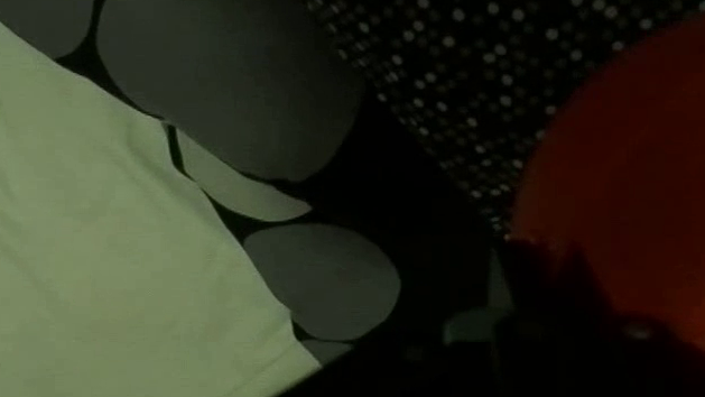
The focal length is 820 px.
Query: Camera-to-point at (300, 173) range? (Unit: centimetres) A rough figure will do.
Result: 40 cm
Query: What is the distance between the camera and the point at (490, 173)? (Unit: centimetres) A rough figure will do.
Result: 34 cm
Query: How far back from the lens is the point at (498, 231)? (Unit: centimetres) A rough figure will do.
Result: 37 cm
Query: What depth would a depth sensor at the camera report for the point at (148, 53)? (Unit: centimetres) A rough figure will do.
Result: 38 cm
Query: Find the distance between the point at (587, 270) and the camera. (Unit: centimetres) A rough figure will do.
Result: 15 cm
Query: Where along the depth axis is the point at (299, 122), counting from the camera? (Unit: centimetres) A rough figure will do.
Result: 39 cm
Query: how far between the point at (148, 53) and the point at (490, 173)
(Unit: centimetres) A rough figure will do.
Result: 17 cm
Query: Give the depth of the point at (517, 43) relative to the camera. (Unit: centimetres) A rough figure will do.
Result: 29 cm
